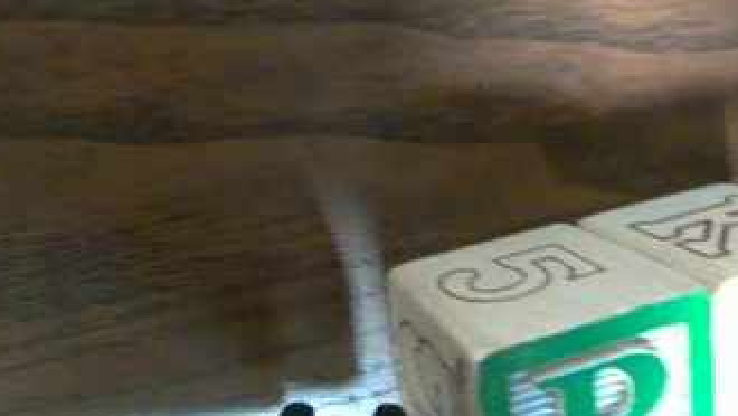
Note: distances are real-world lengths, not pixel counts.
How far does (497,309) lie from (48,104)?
2.33 inches

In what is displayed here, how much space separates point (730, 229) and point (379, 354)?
0.05 meters

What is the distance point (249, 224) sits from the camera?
9.7 centimetres

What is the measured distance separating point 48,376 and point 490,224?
64 millimetres

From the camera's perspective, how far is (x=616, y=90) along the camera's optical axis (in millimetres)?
109

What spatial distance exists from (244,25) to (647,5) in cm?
5.9

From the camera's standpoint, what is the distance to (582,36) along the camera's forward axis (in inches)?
4.15

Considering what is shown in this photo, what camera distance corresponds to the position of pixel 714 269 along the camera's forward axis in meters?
0.09

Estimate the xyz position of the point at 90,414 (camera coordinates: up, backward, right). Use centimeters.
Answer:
(-2.8, -9.6, -3.7)

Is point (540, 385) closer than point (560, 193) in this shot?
Yes

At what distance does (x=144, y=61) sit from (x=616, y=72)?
6.7cm

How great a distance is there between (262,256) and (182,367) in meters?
0.02

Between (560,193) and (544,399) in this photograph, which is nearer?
(544,399)

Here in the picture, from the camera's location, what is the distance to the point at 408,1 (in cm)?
9.6

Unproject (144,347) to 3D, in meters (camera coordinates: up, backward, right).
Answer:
(-0.019, -0.096, -0.030)

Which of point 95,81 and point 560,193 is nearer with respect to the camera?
point 95,81

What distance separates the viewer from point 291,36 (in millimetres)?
93

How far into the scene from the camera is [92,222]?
9.1cm

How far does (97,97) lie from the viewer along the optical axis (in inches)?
3.44

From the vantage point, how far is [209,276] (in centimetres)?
9.7

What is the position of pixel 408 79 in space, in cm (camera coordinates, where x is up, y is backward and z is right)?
(1.8, -9.9, 0.5)
